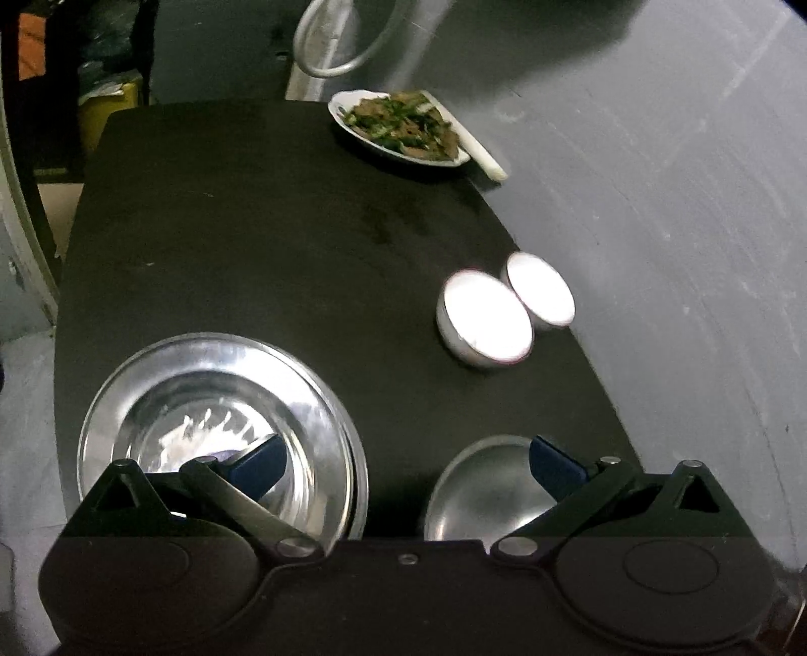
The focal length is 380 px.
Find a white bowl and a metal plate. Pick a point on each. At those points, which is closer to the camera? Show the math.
White bowl: pixel (483, 322), depth ~ 30.4 cm
Metal plate: pixel (189, 397), depth ~ 20.0 cm
Depths: 20.0 < 30.4
Answer: metal plate
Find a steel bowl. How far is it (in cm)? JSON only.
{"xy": [485, 495], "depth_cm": 21.6}
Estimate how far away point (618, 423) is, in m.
0.363
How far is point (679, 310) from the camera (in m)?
0.296
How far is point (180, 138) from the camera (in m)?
0.330
